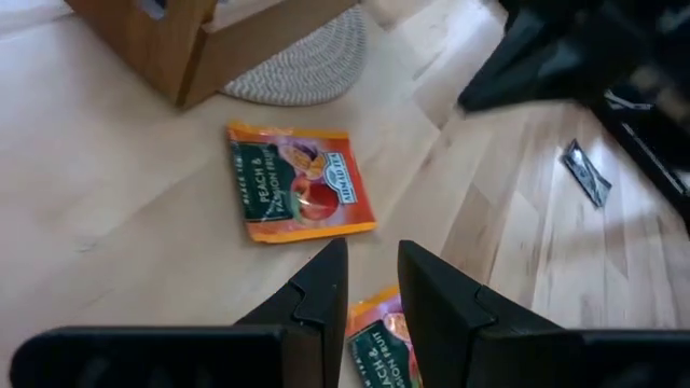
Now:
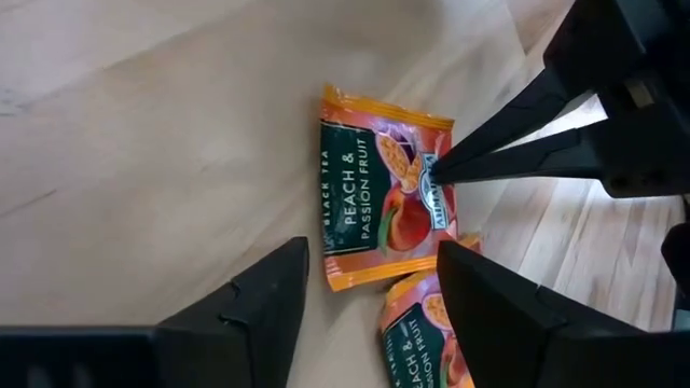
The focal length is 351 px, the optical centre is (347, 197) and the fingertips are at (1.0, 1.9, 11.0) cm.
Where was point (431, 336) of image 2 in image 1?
[396, 347]
